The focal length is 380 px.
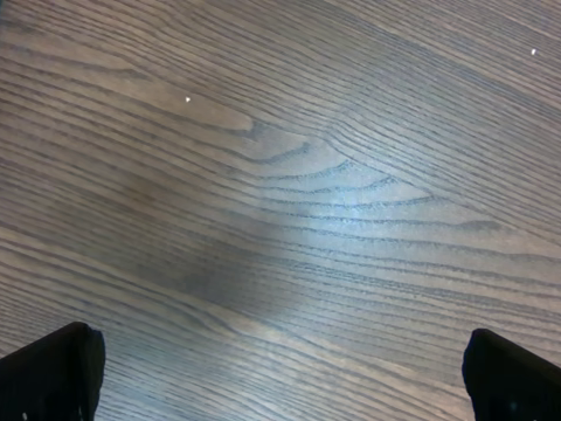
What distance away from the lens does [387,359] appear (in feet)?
0.864

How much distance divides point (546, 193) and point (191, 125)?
253mm

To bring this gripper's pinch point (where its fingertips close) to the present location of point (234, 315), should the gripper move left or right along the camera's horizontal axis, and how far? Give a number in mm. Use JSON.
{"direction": "left", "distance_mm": 30}

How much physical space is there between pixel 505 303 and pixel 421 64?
0.179 meters

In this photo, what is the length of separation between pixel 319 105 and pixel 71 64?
6.26 inches

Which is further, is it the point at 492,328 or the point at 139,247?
the point at 492,328

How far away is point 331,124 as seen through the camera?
9.97 inches

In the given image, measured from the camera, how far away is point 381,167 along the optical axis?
25.7 centimetres

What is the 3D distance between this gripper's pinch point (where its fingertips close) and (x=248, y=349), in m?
0.171

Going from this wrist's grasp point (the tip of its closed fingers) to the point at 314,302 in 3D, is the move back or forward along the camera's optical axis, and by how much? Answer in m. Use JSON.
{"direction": "forward", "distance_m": 0.162}

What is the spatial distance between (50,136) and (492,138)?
0.965 feet

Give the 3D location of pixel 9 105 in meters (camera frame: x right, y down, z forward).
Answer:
(-0.168, -0.065, 0.234)

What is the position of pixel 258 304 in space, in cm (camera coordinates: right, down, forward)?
(-1.4, 6.3, 25.4)

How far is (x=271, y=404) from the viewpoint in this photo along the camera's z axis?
0.258 meters

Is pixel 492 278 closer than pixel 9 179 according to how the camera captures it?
No

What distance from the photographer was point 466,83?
0.261m

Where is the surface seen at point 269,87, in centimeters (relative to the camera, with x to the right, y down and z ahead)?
(-0.7, -8.1, 24.9)

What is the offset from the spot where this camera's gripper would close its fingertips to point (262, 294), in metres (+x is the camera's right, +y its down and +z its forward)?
(-0.011, 0.022, 0.159)

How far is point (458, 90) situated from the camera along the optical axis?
0.260 meters

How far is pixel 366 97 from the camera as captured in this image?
0.835 ft

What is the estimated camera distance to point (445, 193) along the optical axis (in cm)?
26.2

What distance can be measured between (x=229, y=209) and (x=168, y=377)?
11.8 centimetres

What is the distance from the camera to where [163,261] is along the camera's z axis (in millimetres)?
247

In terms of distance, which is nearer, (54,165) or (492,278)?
(54,165)

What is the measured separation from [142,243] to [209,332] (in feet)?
0.241
